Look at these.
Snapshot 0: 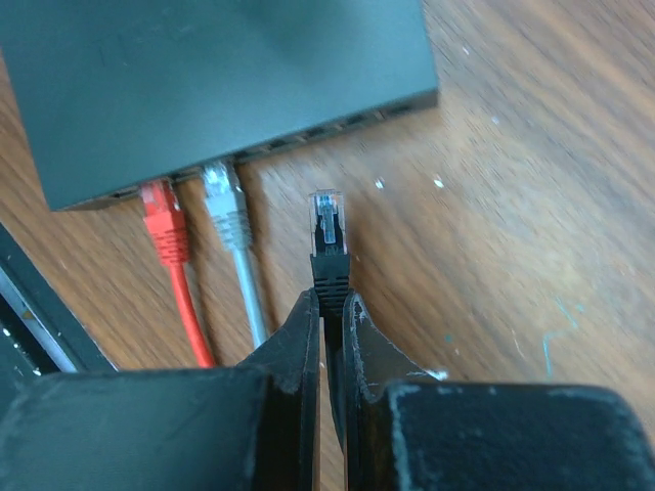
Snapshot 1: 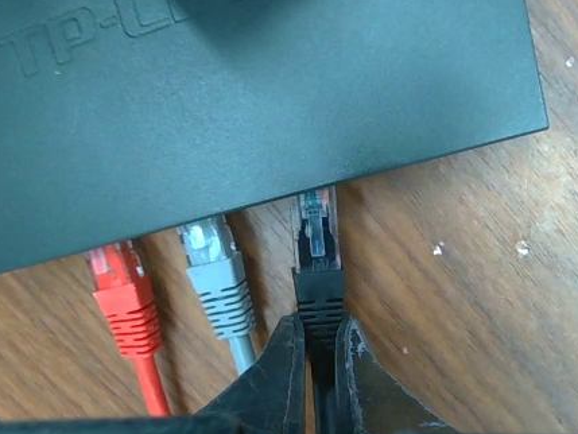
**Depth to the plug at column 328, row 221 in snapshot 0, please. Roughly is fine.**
133mm.

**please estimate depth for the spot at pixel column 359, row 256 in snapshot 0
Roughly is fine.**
160mm.

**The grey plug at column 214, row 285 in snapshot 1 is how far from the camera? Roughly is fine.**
141mm.

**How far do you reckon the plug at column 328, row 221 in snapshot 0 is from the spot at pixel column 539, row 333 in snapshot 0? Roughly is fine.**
89mm.

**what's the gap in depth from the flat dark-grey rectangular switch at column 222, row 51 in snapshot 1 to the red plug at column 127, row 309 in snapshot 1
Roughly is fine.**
26mm.

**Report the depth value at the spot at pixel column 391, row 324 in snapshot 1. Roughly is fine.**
147mm.

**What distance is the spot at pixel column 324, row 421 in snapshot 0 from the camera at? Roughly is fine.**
174mm.

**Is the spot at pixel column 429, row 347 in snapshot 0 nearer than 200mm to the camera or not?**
Yes.

